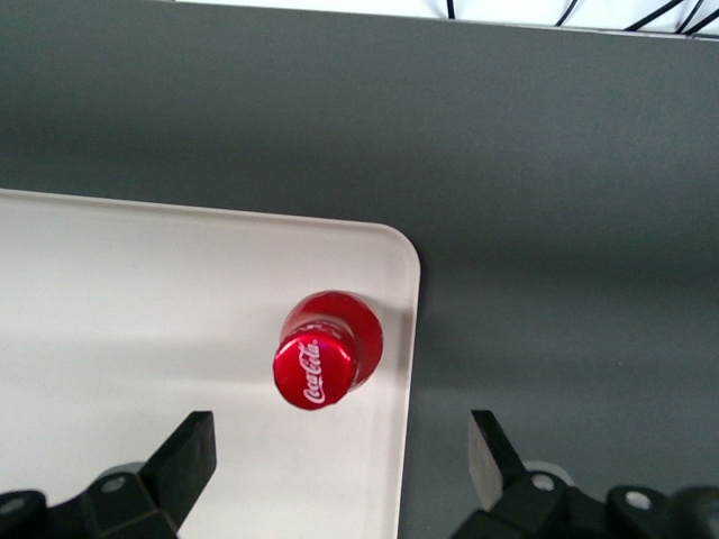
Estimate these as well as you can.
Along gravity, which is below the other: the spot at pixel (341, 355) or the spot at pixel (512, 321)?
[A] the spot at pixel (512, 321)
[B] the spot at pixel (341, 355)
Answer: [A] the spot at pixel (512, 321)
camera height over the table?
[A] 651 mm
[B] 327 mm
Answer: [B] 327 mm
